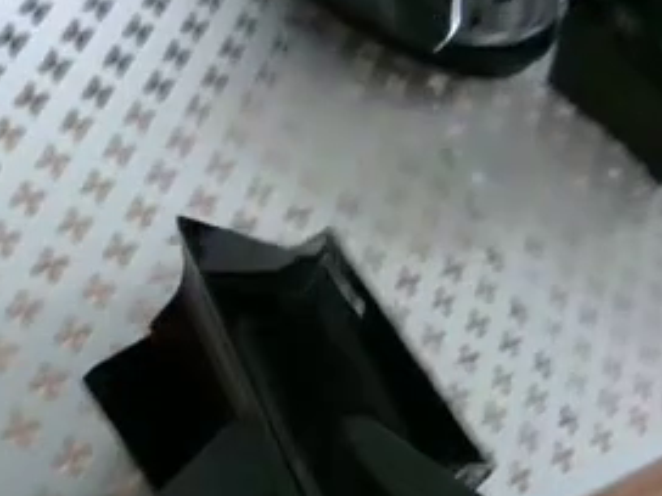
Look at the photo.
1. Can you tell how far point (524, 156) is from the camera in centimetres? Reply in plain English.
It's about 24.8 cm away.
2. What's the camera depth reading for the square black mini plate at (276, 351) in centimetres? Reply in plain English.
It's 14.1 cm away.
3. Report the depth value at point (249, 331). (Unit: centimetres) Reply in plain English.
Estimated at 14.2 cm.
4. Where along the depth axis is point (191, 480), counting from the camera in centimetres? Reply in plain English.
Point (191, 480) sits about 8.0 cm away.
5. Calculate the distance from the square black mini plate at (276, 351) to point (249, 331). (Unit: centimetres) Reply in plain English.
It's about 0.6 cm.
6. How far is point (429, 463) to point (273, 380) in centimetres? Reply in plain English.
roughly 5.2 cm
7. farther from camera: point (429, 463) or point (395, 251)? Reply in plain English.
It would be point (395, 251).
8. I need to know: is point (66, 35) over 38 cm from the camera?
Nope
